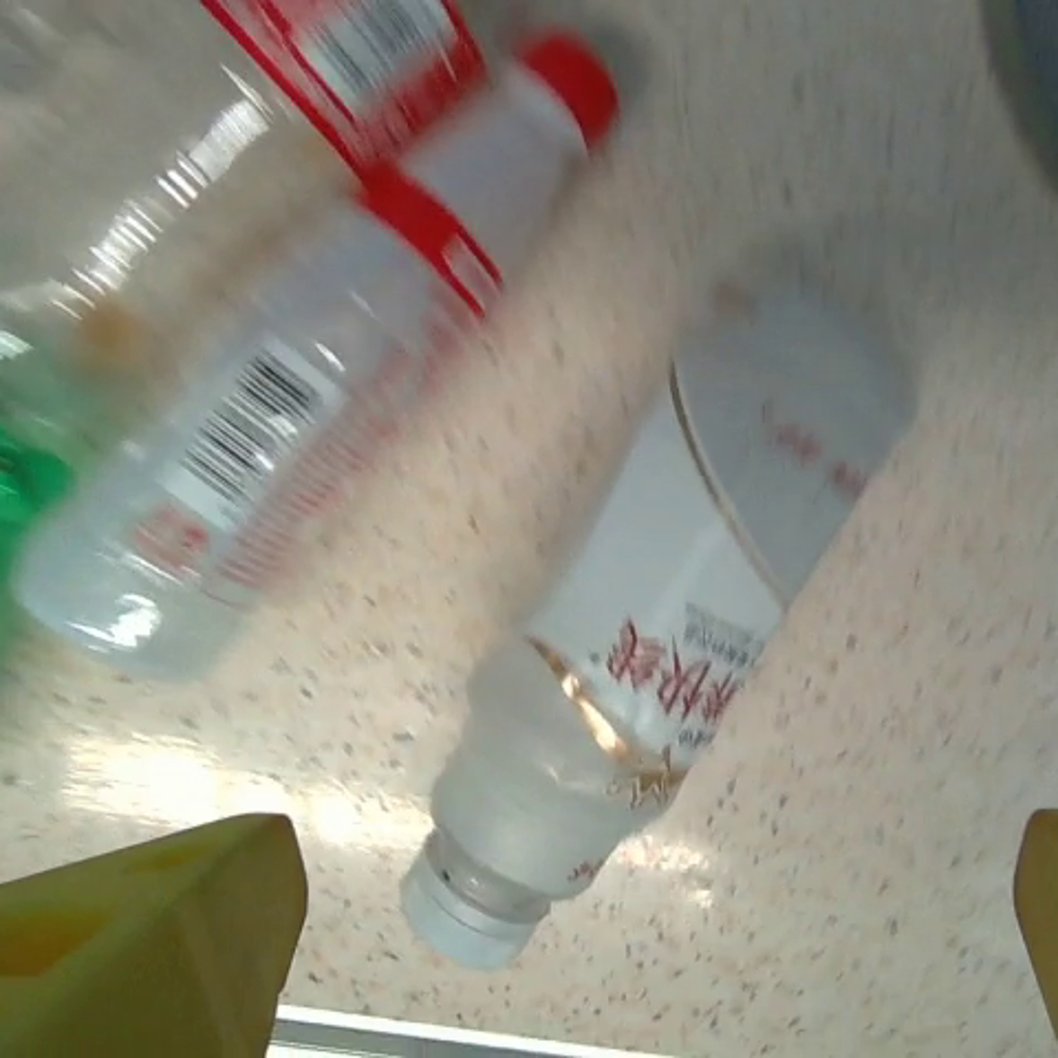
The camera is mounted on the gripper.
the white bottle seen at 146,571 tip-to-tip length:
21 cm
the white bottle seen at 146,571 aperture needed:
5 cm
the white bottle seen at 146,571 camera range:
21 cm
